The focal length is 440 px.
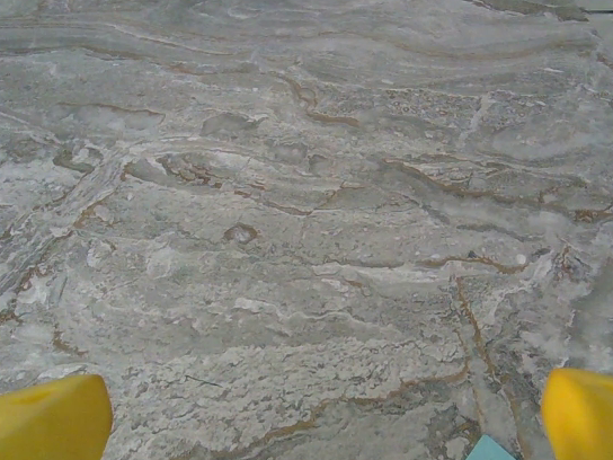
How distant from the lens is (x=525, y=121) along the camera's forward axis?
0.799 ft

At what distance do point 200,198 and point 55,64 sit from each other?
16.2 centimetres

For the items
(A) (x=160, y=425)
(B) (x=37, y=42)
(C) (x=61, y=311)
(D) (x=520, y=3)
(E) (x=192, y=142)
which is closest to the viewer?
(A) (x=160, y=425)

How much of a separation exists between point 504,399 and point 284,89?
20.1 cm

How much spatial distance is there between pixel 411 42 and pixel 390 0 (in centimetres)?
6.1

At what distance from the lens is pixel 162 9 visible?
0.331 metres

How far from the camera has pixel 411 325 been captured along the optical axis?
0.560 feet

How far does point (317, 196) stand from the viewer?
0.213 m

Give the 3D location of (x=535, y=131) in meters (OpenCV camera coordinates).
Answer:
(0.127, -0.055, 0.238)

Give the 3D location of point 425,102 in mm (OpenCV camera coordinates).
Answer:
(70, -75, 256)

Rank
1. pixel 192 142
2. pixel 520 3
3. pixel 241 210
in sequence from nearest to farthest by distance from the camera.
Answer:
pixel 241 210 → pixel 192 142 → pixel 520 3

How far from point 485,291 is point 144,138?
18.9cm

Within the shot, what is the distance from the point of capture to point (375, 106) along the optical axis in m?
0.254

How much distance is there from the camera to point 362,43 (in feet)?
0.972

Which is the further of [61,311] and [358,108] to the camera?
[358,108]

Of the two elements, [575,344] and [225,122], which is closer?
[575,344]

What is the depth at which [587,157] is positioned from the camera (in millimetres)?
225

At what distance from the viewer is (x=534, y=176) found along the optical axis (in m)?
0.218

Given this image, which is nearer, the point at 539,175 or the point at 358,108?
the point at 539,175

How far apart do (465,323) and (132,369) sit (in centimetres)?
12.8

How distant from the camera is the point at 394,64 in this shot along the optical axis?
0.917ft

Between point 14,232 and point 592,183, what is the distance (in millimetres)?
278

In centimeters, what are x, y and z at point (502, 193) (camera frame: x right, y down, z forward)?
(9.6, -1.8, 21.1)
